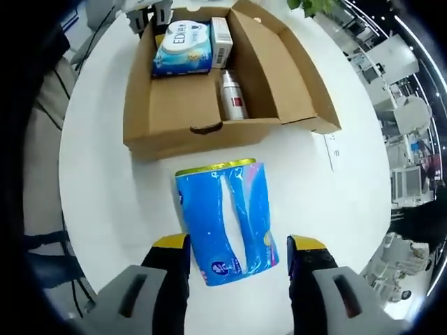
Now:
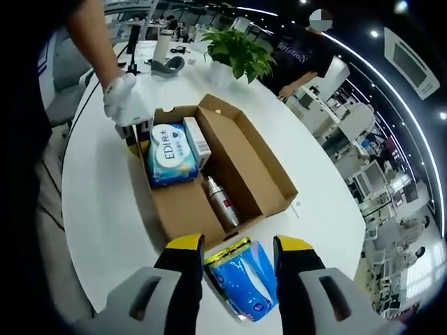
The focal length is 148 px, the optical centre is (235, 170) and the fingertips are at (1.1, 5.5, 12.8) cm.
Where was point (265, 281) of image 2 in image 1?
[246, 228]
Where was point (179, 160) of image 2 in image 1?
[188, 45]
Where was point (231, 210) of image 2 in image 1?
[239, 110]
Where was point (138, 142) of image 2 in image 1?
[151, 34]
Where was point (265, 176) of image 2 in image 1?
[298, 83]
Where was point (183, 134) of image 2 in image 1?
[205, 28]
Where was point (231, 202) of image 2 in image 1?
[243, 102]
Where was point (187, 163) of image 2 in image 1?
[199, 50]
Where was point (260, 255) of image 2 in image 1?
[256, 186]
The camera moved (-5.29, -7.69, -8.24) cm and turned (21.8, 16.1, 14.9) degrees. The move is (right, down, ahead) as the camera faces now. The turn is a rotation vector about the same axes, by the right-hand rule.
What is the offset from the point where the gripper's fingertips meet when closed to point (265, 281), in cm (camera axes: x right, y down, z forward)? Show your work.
In image 1: (246, 228)
Lens distortion: too large to triangulate
Depth by eye ≈ 19.5 cm
Right of the camera ≈ 5.1 cm
Down from the camera ≈ 18.9 cm
Offset = (right, down, depth) - fingertips = (5.1, 18.9, 19.5) - (1.1, 5.5, 12.8) = (4.0, 13.4, 6.7) cm
Would the fingertips close on that exact spot? no
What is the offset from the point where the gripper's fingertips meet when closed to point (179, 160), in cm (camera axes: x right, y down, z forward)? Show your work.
In image 1: (188, 45)
Lens distortion: too large to triangulate
Depth by eye ≈ 26.0 cm
Right of the camera ≈ -10.5 cm
Down from the camera ≈ -1.9 cm
Offset = (right, down, depth) - fingertips = (-10.5, -1.9, 26.0) - (1.1, 5.5, 12.8) = (-11.6, -7.4, 13.2) cm
Would the fingertips close on that exact spot? no
